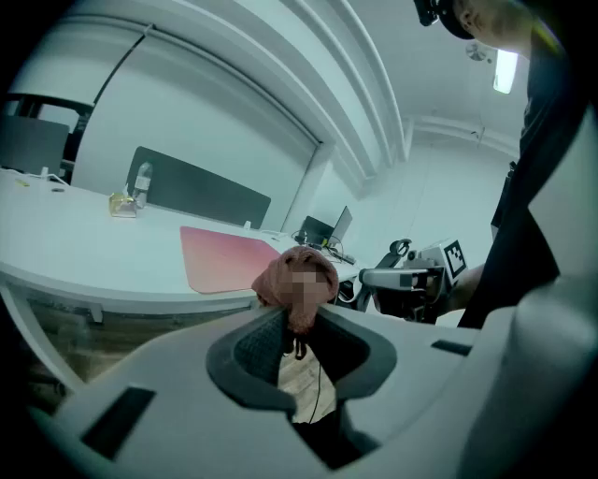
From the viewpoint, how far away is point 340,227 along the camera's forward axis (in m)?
1.371

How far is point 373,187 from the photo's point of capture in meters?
1.970

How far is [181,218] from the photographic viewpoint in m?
0.548

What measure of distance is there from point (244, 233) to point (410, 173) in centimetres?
233.4

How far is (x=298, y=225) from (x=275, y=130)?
883 millimetres

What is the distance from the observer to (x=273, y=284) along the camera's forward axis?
0.333 feet

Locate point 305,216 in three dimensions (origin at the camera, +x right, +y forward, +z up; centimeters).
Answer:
(5.4, 133.2, 21.3)

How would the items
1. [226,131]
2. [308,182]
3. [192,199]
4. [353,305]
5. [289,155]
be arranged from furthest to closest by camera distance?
[308,182], [289,155], [353,305], [226,131], [192,199]

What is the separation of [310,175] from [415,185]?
1.557 metres

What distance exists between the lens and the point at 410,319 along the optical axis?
0.600ft

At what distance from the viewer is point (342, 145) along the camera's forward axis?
4.347 ft

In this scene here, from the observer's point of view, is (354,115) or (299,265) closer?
(299,265)

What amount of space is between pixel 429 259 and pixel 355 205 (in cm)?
205.3

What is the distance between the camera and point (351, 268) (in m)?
1.111

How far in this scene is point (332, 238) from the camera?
1288 millimetres

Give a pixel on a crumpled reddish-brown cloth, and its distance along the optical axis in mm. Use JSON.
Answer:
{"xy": [278, 280], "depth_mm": 102}

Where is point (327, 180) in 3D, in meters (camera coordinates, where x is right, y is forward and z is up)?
(0.288, 1.366, 0.602)

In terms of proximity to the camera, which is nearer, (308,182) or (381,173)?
(308,182)
